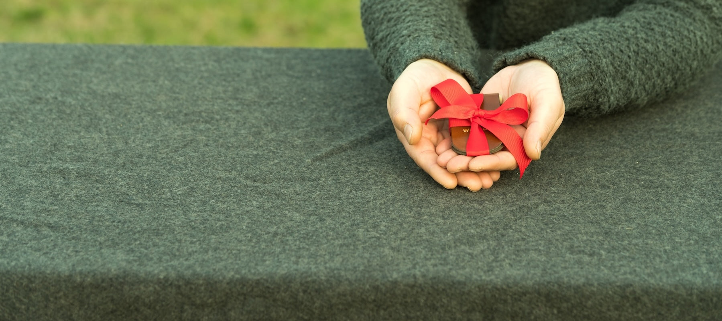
distance from camera to the red ribbon seen at column 483, row 119 (centimetres): 74
